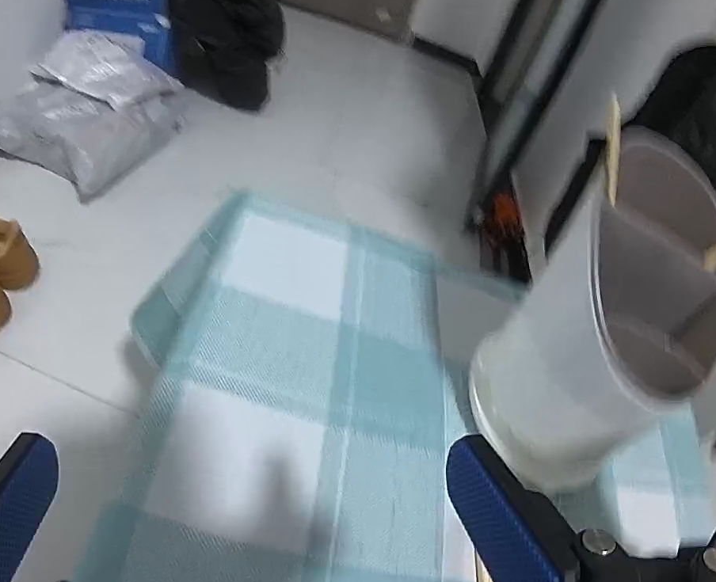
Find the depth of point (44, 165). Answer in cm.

84.4

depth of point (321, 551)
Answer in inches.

7.8

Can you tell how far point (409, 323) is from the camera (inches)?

12.6

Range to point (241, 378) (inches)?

9.6

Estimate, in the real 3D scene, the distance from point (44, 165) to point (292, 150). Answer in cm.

60.9

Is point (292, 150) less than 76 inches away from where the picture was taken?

Yes

